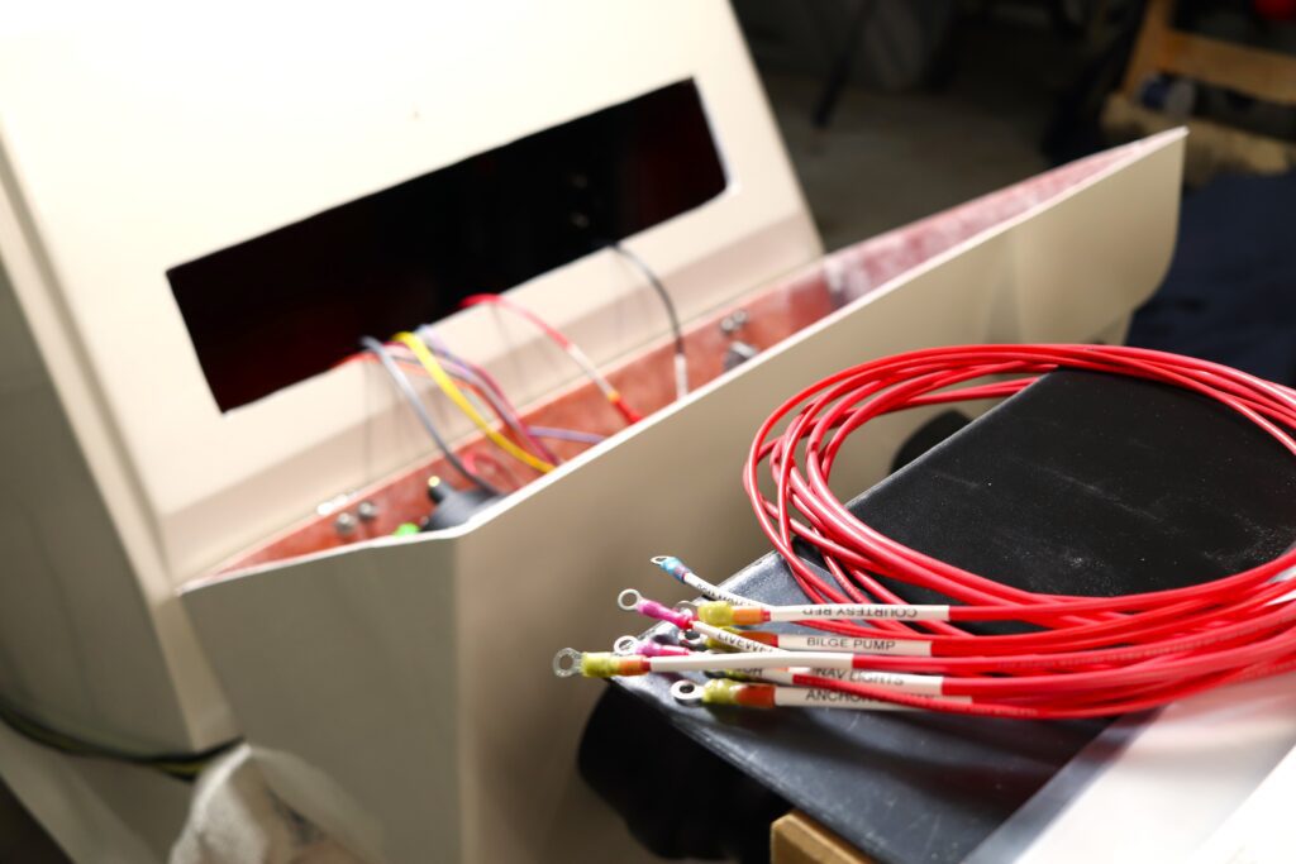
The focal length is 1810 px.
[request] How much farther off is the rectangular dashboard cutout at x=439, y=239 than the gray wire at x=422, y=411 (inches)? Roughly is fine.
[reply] roughly 7 in
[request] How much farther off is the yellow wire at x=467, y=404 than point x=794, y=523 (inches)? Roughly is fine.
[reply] roughly 9 in
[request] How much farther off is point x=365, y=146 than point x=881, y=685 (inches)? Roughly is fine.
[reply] roughly 12 in
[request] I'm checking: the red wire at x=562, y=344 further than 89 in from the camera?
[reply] no
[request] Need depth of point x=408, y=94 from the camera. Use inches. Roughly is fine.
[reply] roughly 45 in
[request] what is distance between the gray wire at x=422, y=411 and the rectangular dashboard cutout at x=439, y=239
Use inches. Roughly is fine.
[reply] roughly 8 in
